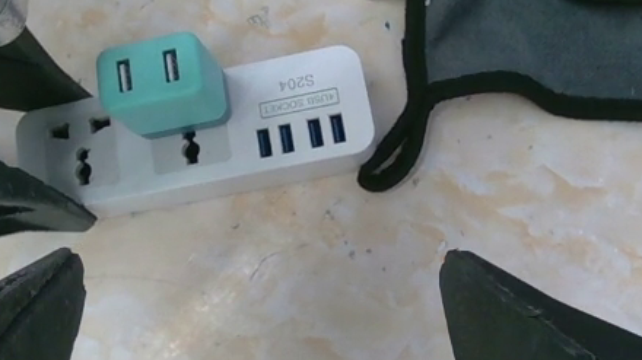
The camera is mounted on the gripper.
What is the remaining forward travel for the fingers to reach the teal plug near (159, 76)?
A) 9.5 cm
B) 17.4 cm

A

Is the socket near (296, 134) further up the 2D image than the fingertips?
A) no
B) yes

B

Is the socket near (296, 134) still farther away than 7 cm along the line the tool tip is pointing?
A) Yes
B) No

A

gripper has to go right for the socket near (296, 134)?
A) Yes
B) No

A

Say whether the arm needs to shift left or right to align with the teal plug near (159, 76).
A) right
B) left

B

